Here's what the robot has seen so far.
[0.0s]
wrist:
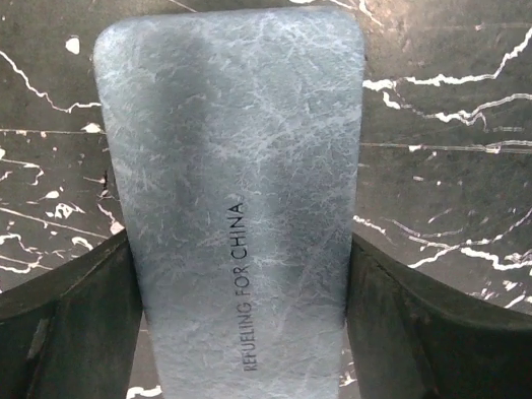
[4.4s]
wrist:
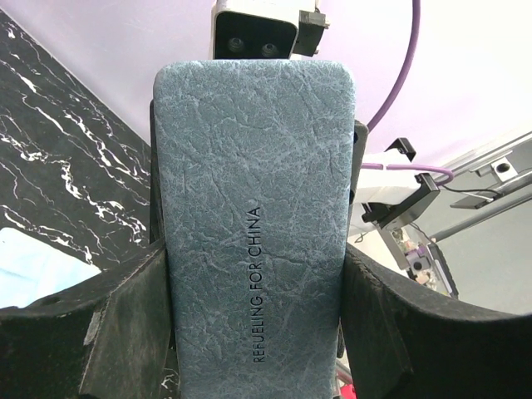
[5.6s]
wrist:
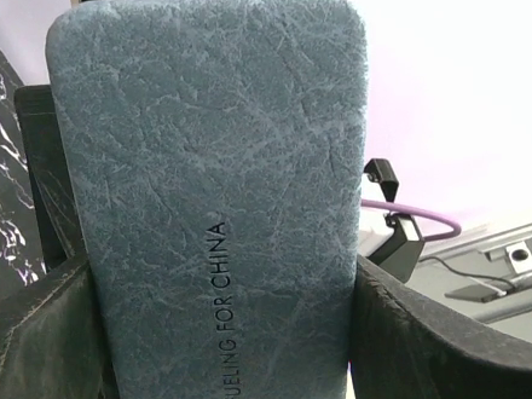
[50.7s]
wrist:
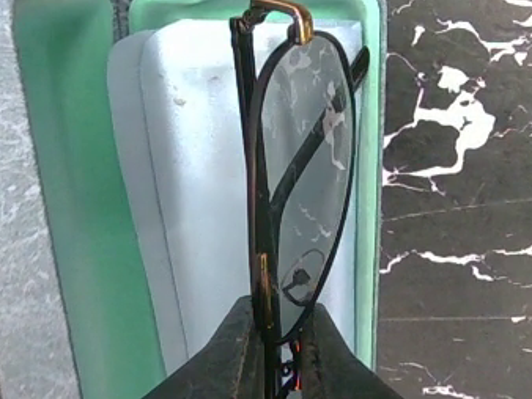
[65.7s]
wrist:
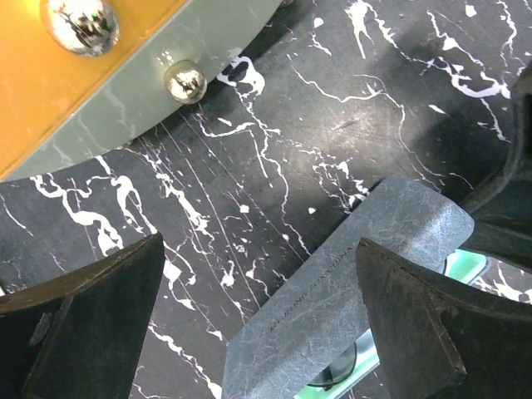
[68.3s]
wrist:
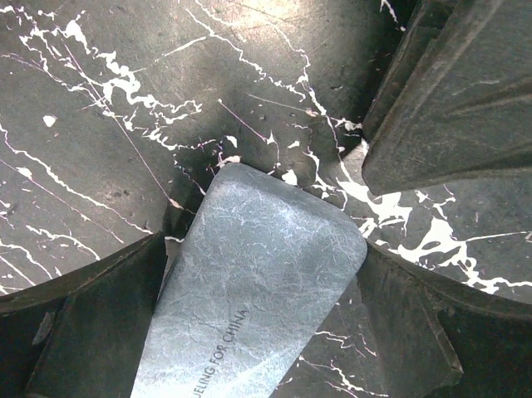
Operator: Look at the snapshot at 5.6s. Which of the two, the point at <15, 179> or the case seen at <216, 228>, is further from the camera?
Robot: The point at <15, 179> is deeper.
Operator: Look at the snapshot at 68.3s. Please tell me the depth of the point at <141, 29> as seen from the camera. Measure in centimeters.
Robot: Around 12.2 cm.
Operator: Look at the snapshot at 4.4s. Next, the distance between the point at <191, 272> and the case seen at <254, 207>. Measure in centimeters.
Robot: Somewhere around 3.2 cm.
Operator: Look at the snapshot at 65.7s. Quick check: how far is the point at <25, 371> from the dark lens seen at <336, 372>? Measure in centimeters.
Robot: Roughly 17.3 cm.
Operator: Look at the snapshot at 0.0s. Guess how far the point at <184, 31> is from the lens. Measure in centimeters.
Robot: It's 8.8 cm away.
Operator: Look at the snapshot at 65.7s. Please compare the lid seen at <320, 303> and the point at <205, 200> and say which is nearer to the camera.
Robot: The closer one is the lid seen at <320, 303>.
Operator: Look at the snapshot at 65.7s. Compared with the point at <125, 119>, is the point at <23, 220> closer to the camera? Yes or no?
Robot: no
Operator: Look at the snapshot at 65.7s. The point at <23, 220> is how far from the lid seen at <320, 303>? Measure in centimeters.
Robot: 27.3 cm or so.
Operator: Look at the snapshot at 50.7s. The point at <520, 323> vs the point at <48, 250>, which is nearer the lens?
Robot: The point at <48, 250>.
